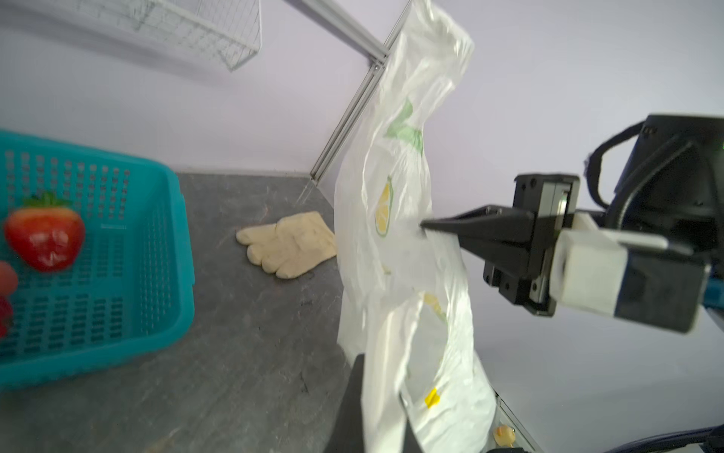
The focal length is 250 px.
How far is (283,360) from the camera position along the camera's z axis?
39.9 cm

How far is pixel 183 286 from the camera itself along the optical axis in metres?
0.285

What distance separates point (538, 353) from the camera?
0.604 m

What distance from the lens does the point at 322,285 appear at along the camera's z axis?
0.550 meters

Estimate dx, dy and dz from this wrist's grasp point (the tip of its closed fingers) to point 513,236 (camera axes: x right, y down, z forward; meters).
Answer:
(0.107, -0.042, 0.090)

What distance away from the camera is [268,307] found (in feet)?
1.451

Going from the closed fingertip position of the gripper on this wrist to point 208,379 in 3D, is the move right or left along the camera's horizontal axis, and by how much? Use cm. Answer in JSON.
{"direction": "left", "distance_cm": 20.3}

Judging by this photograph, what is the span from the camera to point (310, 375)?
409 mm

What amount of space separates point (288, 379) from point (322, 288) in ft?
0.608

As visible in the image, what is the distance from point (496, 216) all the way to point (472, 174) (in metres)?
0.489

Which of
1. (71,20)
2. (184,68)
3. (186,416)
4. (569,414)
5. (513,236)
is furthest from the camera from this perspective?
(569,414)

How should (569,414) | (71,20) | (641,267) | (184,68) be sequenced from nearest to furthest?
1. (641,267)
2. (71,20)
3. (184,68)
4. (569,414)

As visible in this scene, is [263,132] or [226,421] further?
[263,132]

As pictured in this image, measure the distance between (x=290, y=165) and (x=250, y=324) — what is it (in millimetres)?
492

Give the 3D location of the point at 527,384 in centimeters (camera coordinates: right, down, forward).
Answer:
(39.8, 37.1, 62.7)

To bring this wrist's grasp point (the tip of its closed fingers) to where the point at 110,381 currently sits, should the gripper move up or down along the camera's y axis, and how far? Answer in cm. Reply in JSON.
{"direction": "down", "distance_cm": 11.1}

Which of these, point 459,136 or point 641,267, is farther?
point 459,136

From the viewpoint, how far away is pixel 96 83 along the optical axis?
0.373 meters

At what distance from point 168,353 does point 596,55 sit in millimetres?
857

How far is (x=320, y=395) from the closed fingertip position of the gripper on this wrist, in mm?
371

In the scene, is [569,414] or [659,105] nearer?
[659,105]

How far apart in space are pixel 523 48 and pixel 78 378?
34.14 inches

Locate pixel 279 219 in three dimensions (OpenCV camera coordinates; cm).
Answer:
(-20.6, -0.7, 60.3)

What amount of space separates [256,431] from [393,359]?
35.0 cm

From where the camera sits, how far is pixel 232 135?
0.577m

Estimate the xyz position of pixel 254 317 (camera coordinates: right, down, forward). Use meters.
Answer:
(-0.183, 0.144, 0.416)

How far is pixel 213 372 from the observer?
0.337 meters
